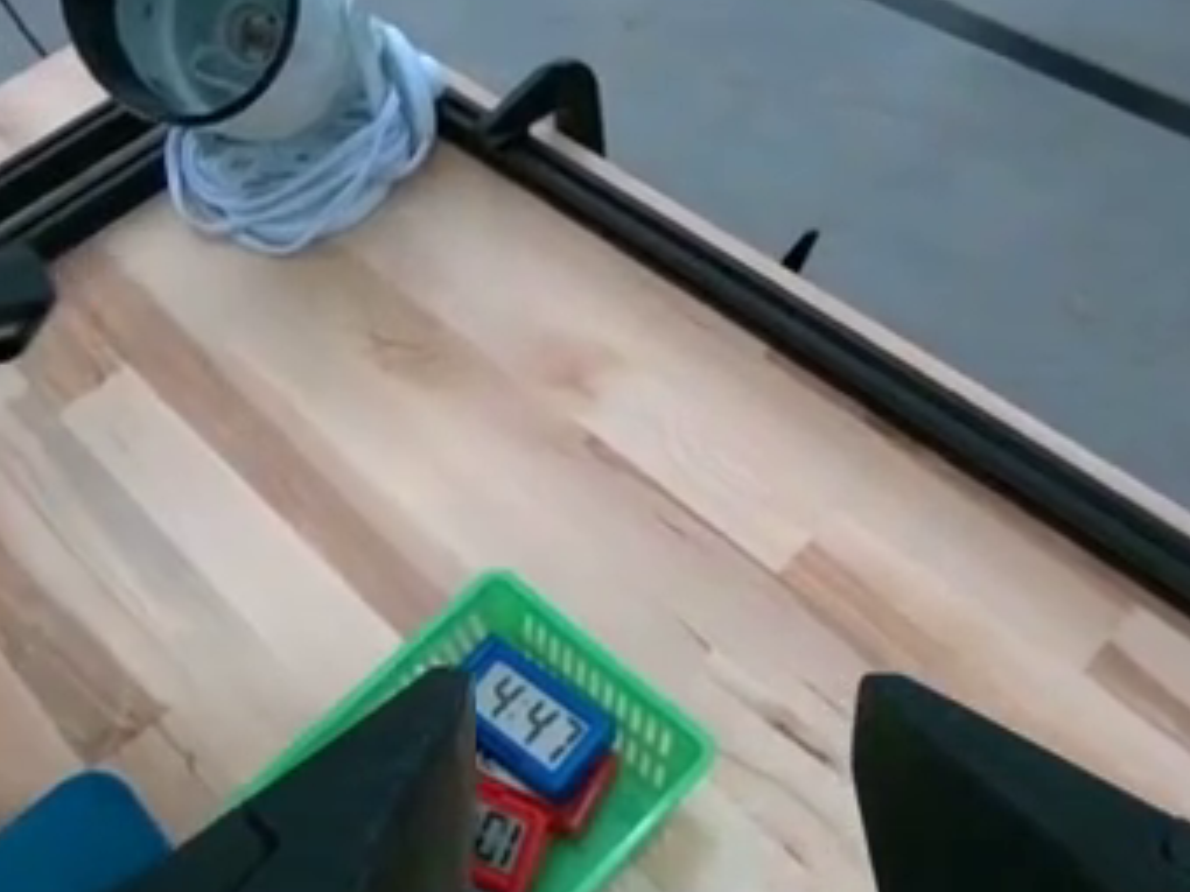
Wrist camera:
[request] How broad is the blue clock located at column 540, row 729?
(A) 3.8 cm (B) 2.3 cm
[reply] (A)
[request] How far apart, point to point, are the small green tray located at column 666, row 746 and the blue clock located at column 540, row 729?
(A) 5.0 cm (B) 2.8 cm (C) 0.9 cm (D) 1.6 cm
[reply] (A)
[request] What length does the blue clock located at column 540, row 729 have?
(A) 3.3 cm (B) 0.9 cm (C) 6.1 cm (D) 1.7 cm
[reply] (C)
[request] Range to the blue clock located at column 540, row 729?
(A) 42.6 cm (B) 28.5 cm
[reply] (A)
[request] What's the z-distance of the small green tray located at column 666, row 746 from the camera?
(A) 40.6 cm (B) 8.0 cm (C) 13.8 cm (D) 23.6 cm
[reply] (A)
